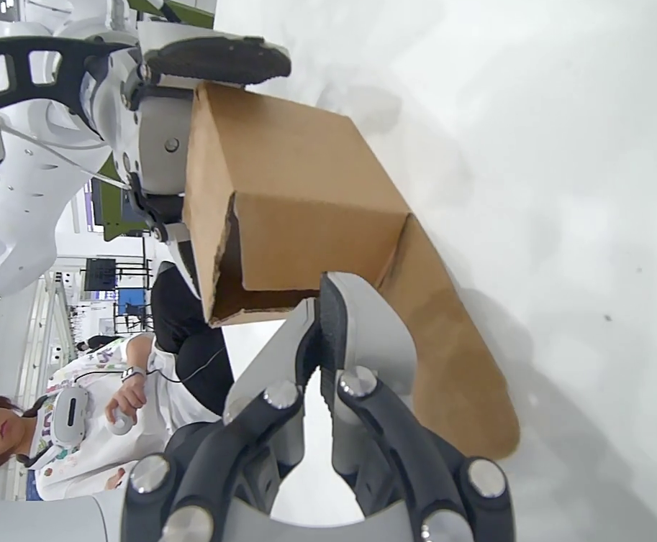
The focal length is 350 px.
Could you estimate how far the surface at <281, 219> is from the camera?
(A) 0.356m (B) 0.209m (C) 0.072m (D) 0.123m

D

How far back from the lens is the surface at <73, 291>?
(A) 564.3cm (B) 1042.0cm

A

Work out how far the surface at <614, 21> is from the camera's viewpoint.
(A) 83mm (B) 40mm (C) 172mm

A

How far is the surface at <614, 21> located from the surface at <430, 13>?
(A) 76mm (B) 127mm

A

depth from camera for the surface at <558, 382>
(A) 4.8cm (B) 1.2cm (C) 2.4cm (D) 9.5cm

D

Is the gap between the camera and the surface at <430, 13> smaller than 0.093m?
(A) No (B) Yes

A

